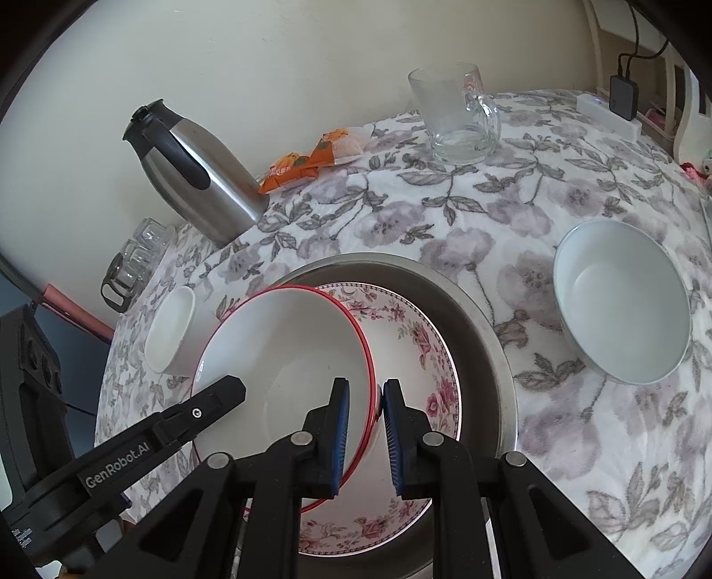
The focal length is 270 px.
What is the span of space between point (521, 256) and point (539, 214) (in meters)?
0.057

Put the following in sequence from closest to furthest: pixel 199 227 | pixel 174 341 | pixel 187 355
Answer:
pixel 187 355 < pixel 174 341 < pixel 199 227

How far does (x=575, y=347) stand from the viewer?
0.380 feet

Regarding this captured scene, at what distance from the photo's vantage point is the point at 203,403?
12.3 centimetres

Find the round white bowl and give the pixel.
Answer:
(623, 307)

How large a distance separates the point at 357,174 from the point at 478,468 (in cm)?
34.2

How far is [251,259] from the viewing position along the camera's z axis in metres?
0.342

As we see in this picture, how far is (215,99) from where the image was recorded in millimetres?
352

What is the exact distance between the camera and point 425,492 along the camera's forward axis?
0.213 feet

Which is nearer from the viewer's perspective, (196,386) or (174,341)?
(196,386)

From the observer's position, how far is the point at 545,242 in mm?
191

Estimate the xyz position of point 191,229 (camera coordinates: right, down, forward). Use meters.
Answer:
(-0.408, -0.204, 0.544)

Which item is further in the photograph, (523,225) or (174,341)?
(174,341)

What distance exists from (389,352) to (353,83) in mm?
482

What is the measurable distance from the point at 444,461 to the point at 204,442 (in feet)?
0.409

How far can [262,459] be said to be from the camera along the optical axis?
6.7 centimetres

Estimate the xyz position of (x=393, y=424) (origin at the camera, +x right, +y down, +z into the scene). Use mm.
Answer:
(11, 38, 89)

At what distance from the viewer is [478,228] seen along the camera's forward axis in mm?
226
